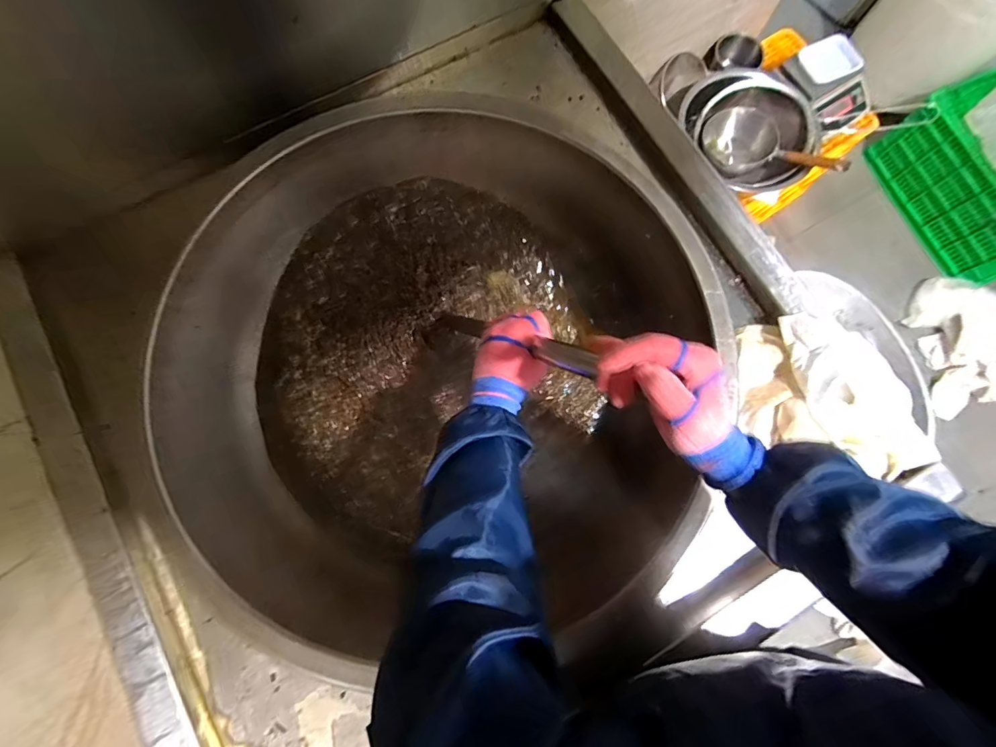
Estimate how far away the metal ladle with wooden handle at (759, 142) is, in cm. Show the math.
Edges: (715, 167), (847, 161)
Real size ≈ 33.1 cm
Apparent size = sqrt((847 - 715)^2 + (167 - 161)^2) = 132 px
Focal length ≈ 440 px
Depth = focal length * real size / apparent size = 440 * 33.1 / 132 = 110.3 cm
